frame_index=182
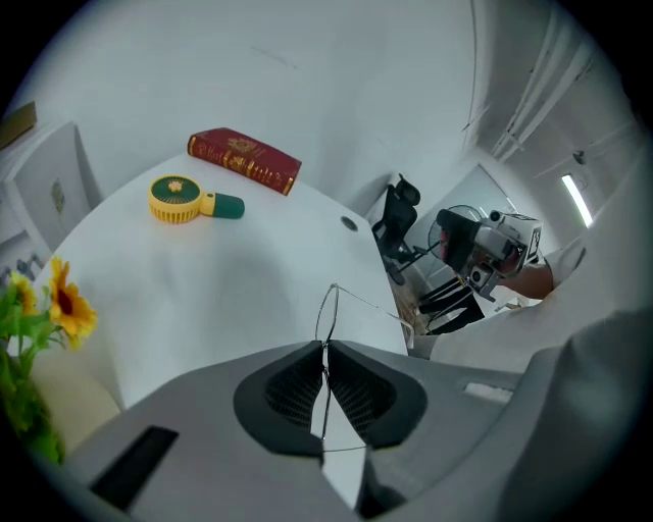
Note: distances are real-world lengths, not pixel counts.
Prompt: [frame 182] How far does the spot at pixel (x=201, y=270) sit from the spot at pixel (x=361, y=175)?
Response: 118.4 centimeters

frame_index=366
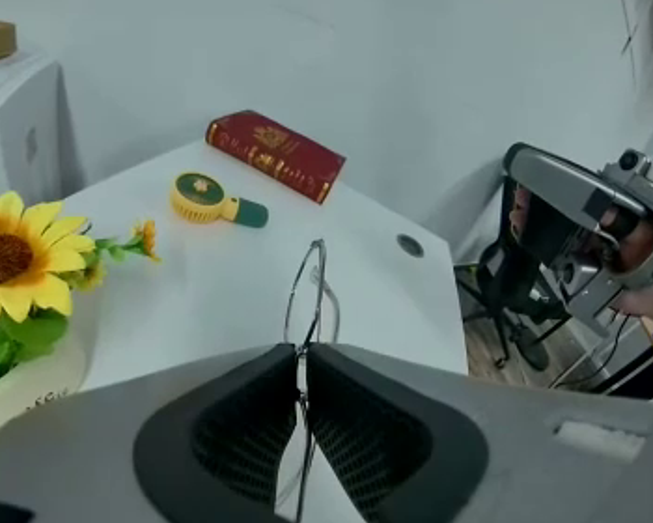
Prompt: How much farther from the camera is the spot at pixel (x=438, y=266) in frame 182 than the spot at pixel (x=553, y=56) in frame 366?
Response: 186.0 centimeters

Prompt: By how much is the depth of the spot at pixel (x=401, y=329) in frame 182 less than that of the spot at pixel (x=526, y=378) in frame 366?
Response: 154.0 centimeters

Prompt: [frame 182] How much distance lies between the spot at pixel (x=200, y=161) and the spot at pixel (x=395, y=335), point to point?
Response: 58.7 centimeters

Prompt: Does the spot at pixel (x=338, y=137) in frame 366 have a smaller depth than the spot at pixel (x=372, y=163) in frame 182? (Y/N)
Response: Y

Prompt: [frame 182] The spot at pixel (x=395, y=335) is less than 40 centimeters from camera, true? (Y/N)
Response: Y

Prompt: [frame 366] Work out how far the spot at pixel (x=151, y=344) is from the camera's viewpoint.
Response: 24.9 centimeters

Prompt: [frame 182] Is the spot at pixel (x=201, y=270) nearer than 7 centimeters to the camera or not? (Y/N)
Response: N

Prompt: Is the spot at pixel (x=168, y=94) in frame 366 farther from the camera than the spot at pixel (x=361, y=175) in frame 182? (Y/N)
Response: N

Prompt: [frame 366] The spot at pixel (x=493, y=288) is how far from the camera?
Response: 160.6 centimeters

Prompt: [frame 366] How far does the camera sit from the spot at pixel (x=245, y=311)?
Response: 32.4 centimeters

